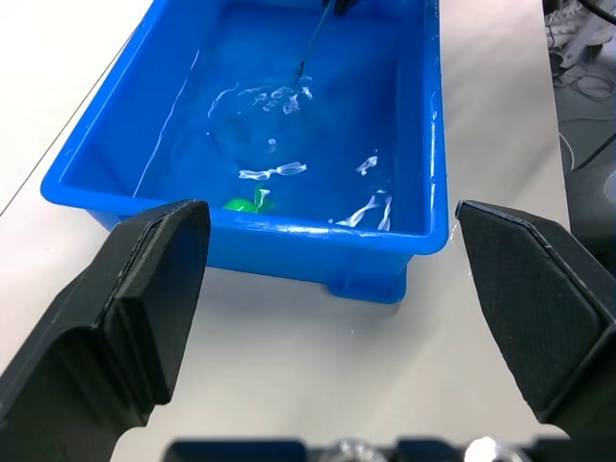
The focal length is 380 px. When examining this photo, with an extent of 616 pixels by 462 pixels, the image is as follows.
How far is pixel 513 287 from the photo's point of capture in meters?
0.074

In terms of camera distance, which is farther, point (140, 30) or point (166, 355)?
point (140, 30)

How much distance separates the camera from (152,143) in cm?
25.7

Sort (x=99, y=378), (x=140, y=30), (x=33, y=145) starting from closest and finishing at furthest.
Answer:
(x=99, y=378) < (x=140, y=30) < (x=33, y=145)

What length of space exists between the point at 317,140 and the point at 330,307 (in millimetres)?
117

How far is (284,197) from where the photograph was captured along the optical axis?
0.808 feet

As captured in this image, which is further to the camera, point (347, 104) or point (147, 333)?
point (347, 104)

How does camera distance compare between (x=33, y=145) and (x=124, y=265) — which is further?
(x=33, y=145)

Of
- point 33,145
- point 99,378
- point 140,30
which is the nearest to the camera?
point 99,378

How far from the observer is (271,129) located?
267 millimetres

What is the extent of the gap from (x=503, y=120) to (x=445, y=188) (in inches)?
6.62

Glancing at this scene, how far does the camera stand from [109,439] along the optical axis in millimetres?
61

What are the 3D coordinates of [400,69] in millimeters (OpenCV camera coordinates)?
(75, -126, 291)

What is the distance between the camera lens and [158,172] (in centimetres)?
25.4

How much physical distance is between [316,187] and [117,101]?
12.9 cm

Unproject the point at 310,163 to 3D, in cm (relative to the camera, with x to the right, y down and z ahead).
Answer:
(0.4, -4.6, 25.8)

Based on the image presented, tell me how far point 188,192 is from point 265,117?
0.256ft

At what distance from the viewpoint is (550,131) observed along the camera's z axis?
0.982 feet

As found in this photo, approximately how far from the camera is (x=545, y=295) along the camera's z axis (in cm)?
6.5

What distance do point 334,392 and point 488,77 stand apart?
0.299m

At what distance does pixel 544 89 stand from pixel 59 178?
1.232 feet

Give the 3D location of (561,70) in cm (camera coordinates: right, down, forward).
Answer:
(68.2, -42.4, 97.4)

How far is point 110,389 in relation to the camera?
5.9 centimetres
